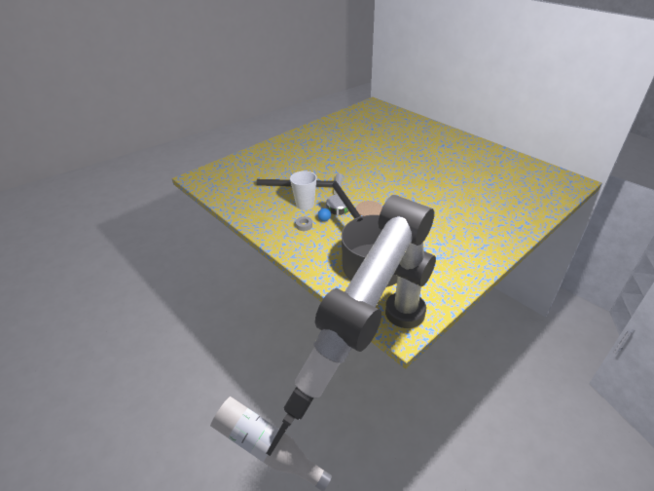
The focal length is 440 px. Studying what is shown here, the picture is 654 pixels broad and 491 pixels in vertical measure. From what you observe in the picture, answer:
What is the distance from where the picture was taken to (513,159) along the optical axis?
5.896 ft

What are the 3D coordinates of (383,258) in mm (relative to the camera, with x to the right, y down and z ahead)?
(107, 25, 825)

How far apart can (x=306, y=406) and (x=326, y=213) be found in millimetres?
808

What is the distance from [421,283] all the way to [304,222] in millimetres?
571

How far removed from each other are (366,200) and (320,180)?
0.193 metres

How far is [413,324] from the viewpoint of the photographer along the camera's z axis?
1.135 metres

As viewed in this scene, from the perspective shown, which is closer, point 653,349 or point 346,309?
point 346,309

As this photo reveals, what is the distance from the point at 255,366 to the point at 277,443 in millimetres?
1218

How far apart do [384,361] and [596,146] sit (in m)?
1.195

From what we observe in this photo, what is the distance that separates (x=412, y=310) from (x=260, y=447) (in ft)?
1.719

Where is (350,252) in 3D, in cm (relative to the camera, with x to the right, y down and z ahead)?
(6.6, 2.0, 121.4)

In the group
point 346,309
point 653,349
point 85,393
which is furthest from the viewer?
point 85,393

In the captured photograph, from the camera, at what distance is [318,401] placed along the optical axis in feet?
5.983

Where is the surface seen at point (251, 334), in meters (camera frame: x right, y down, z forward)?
(-0.354, 0.421, 2.097)

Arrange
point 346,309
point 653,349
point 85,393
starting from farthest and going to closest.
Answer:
point 85,393, point 653,349, point 346,309

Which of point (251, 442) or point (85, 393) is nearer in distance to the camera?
point (251, 442)

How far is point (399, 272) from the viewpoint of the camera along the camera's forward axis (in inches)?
41.38

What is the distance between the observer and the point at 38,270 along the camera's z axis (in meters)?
2.475

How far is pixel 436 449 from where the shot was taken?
65.38 inches

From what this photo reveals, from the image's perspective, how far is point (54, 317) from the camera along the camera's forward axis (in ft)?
7.254

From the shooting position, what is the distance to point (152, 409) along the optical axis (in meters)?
1.817

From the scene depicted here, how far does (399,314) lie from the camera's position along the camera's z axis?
3.737 feet
